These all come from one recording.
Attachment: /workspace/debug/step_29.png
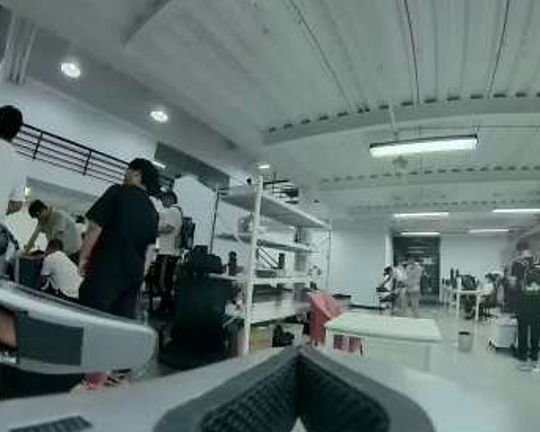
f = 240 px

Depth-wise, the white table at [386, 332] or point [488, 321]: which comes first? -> white table at [386, 332]
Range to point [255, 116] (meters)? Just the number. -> 2.89
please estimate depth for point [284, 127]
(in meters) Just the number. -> 3.04
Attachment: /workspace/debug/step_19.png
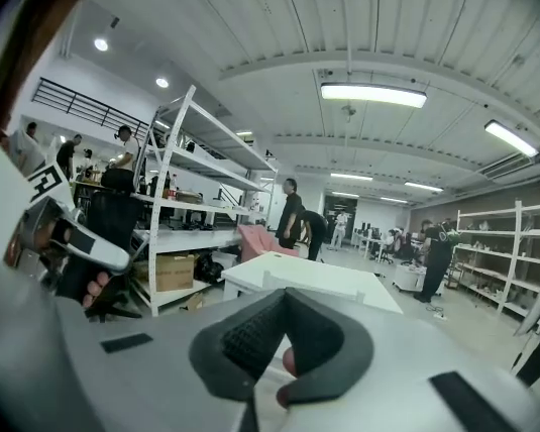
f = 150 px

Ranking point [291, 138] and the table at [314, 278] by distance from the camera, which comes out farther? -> point [291, 138]
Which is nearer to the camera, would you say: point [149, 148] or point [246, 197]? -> point [149, 148]
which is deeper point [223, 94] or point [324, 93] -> point [223, 94]
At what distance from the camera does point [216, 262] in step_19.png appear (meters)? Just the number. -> 1.77
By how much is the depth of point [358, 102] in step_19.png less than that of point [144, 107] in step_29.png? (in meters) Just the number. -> 4.69
